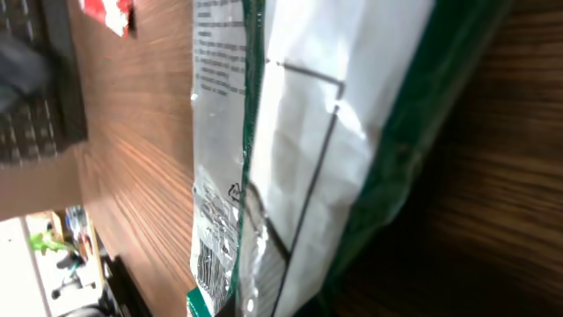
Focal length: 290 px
### When you look at this photo, can you tell me which of the two, the spot at pixel x=58, y=105 or the spot at pixel x=72, y=271, is positioned farther away from the camera that took it?
spot at pixel x=72, y=271

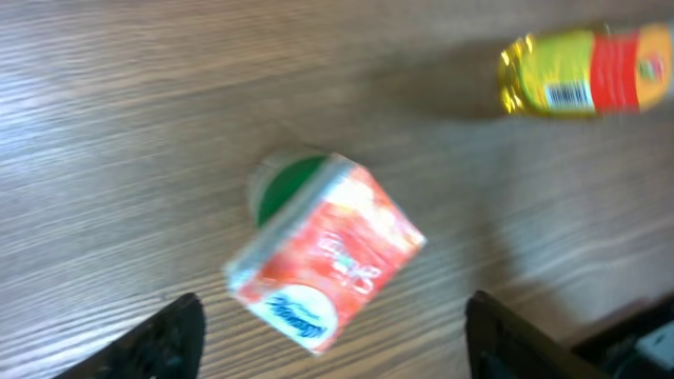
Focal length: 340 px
### When you look at this photo, can you tell me which of the two, the spot at pixel x=100, y=361 or the spot at pixel x=401, y=138, is positioned farther away from the camera that took it?
spot at pixel x=401, y=138

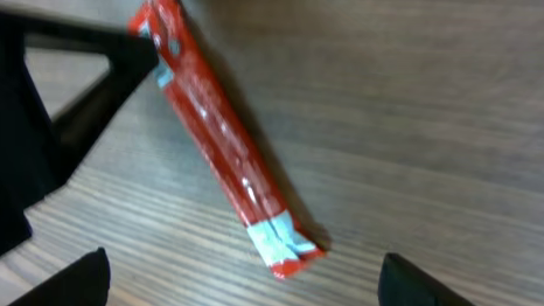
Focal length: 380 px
### When you look at this photo, can you tell me which of the two, the spot at pixel x=502, y=237 or the spot at pixel x=242, y=117, is positioned farther away from the camera that took it?
spot at pixel x=242, y=117

